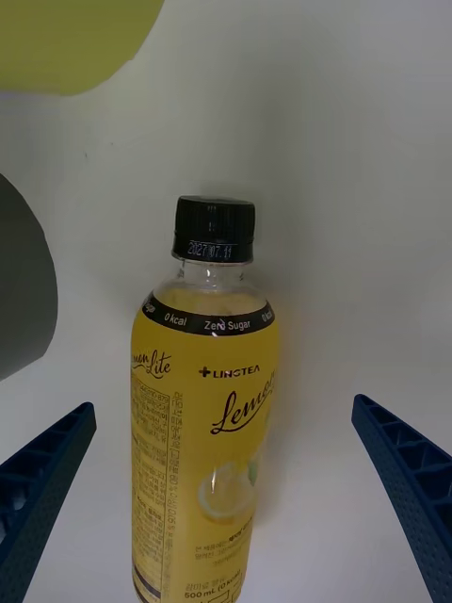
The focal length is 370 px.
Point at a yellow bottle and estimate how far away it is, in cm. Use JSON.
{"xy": [204, 359], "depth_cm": 13.1}
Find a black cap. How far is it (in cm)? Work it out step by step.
Position in the image: (200, 229)
Edge pixels: (175, 227), (253, 233)
Size in pixels = sqrt((253 - 175)^2 + (233 - 227)^2) = 78 px
Physical size: about 3.0 cm
Distance = focal length * physical size / size in pixels = 370 * 3.0 / 78 = 14.2 cm
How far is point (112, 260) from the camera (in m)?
0.217
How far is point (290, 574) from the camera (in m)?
0.218
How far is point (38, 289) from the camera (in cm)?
23.4
